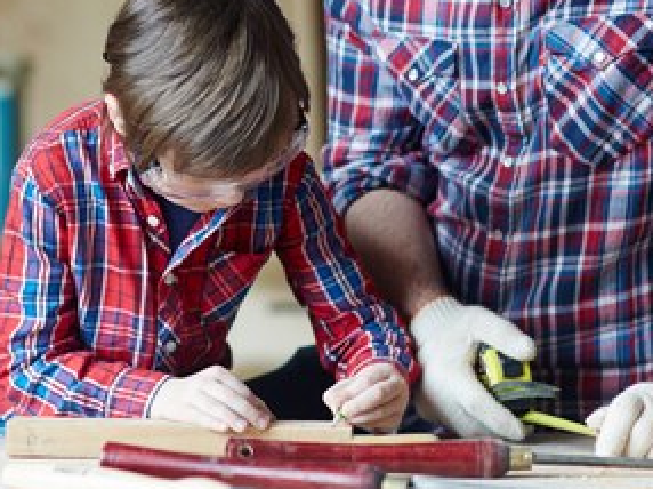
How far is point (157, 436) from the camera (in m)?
1.963
